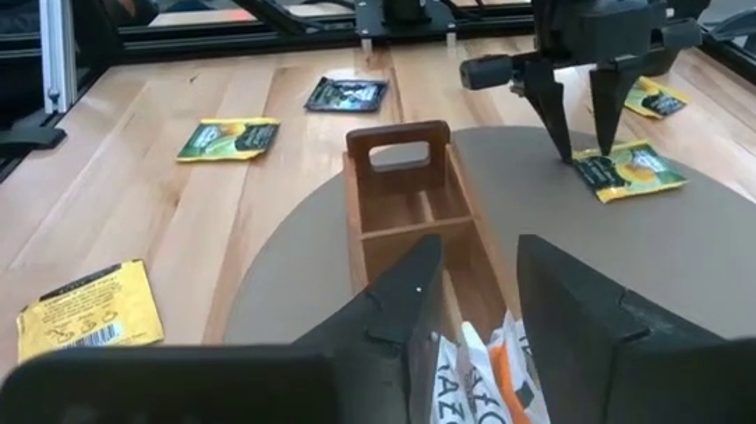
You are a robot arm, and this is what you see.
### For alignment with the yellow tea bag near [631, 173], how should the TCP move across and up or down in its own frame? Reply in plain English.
To line the gripper up with the yellow tea bag near [631, 173] in its own frame, it should move 0.142 metres to the right and 0.072 metres down.

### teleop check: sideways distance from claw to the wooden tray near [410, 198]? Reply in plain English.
That's 0.035 metres to the left.

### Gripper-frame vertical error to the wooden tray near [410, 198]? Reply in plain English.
The up/down offset of the wooden tray near [410, 198] from the tool axis, in gripper coordinates, is 0.079 metres down.

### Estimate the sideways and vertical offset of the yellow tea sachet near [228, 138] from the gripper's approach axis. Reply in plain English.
Go 0.205 metres to the left and 0.056 metres down.

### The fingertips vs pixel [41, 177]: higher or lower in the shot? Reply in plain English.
In the shot, the fingertips appear lower than pixel [41, 177].

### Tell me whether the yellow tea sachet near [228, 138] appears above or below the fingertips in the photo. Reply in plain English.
The yellow tea sachet near [228, 138] appears above the fingertips in the photo.

